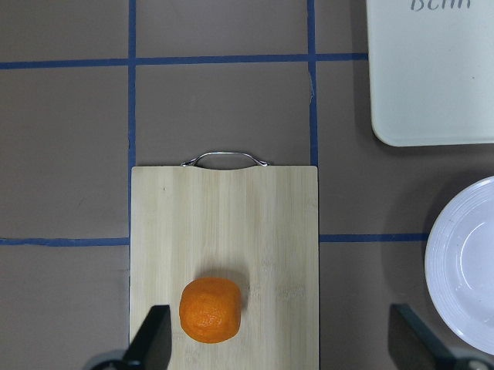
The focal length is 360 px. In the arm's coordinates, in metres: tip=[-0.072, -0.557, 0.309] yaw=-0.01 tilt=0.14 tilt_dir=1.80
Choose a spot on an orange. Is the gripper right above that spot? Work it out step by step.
Orange: pixel (210, 308)
Going straight down, the gripper lands at: (267, 238)
Gap right in the picture ≈ -0.064 m
Gap up in the picture ≈ -0.069 m
Picture right, in the arm's axes = (cos(yaw), sin(yaw)) = (cos(-0.01), sin(-0.01)) = (1.000, -0.010)
Picture up, in the arm's axes = (-sin(yaw), cos(yaw)) = (0.010, 1.000)
Move = gap right × picture right + gap up × picture up = -0.064 × (1.000, -0.010) + (-0.069) × (0.010, 1.000) = (-0.065, -0.068) m
Target = tip + move = (-0.072, -0.557) + (-0.065, -0.068) = (-0.137, -0.625) m
Length of the move = √((-0.065)² + (-0.068)²) = 0.094 m
Lined up (within 0.02 m)? 0.094 ≥ 0.02, so no
